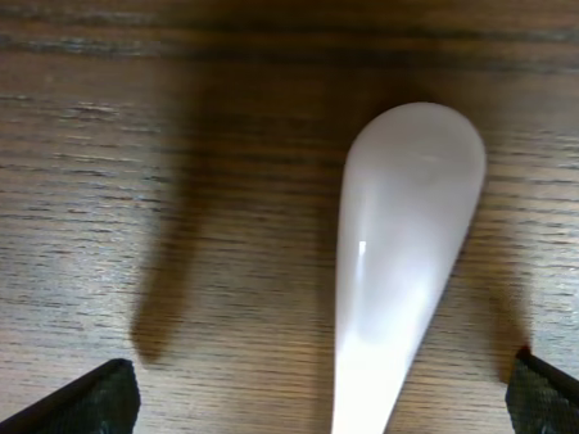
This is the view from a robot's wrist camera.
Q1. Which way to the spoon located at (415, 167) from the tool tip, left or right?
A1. right

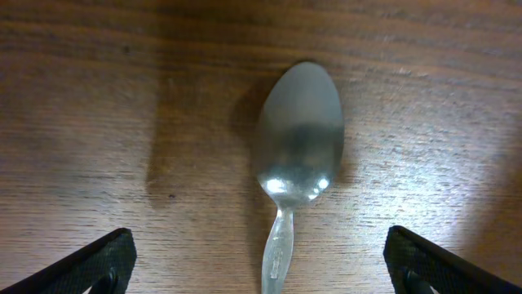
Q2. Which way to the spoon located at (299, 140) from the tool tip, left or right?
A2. right

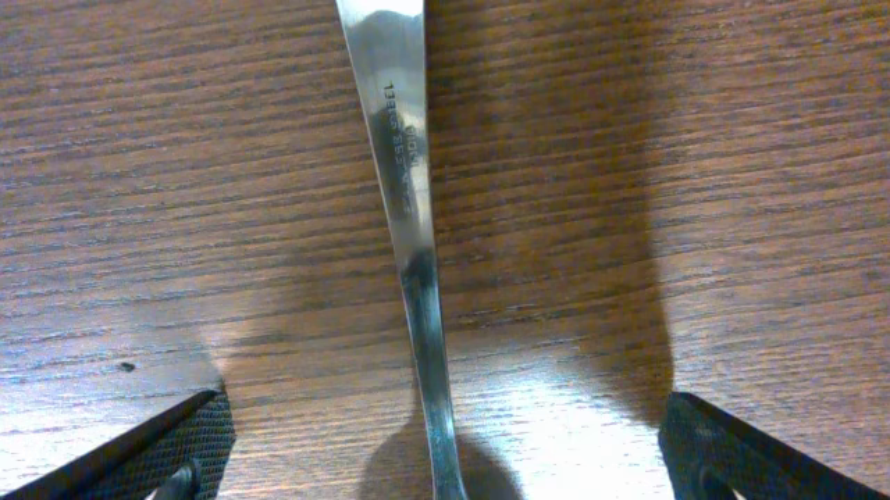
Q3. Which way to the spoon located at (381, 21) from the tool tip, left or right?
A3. left

